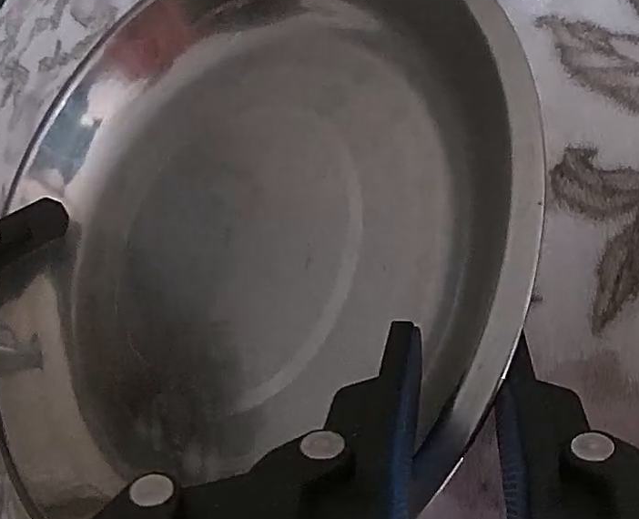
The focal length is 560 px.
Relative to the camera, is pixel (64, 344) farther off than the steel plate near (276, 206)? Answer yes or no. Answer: Yes
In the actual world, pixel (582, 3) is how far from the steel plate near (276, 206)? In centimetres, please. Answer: 11.7
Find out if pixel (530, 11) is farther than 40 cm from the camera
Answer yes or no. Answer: No
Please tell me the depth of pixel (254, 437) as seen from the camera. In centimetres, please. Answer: 16.0
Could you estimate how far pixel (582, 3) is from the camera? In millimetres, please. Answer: 146
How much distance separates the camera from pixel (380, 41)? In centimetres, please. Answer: 17.3
